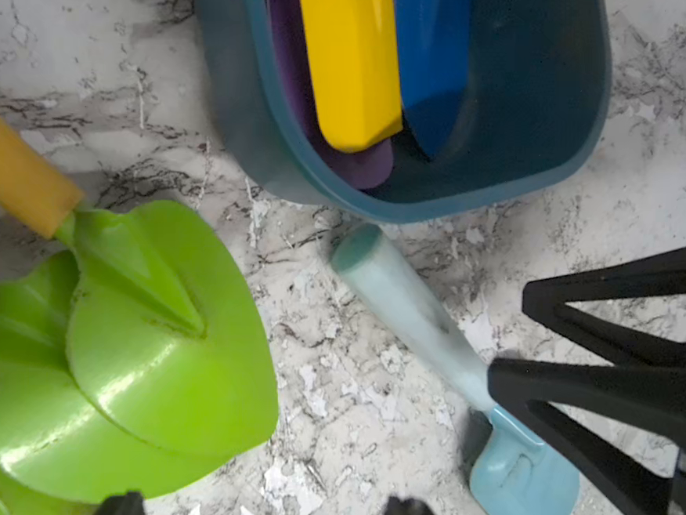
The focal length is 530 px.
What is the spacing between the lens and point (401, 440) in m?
0.255

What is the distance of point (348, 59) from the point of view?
0.190 meters

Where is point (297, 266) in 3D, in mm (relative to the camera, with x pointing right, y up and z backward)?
(-20, -3, -221)

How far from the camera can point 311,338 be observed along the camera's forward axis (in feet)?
0.739

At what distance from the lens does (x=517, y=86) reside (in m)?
0.254

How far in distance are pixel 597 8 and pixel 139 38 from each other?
0.597ft

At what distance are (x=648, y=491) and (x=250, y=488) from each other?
131mm

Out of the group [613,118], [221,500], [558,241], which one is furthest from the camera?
[613,118]

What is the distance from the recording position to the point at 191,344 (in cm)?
16.7

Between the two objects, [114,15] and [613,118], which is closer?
[114,15]

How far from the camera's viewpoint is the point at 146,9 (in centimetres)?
18.1

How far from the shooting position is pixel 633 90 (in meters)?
0.372

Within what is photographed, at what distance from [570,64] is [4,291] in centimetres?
23.0

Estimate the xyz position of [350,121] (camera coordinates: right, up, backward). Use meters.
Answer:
(0.001, 0.047, -0.193)

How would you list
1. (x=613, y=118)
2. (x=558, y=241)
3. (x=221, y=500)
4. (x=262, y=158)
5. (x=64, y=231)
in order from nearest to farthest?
(x=64, y=231), (x=262, y=158), (x=221, y=500), (x=558, y=241), (x=613, y=118)

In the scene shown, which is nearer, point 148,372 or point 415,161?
point 148,372

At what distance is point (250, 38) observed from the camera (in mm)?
138

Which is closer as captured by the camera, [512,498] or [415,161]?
[415,161]

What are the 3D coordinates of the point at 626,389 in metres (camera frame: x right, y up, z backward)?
(0.079, -0.035, -0.169)

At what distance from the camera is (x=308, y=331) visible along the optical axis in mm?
224

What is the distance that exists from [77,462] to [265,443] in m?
0.082

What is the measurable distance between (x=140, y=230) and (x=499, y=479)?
0.206 meters

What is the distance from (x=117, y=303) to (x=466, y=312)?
0.182 meters
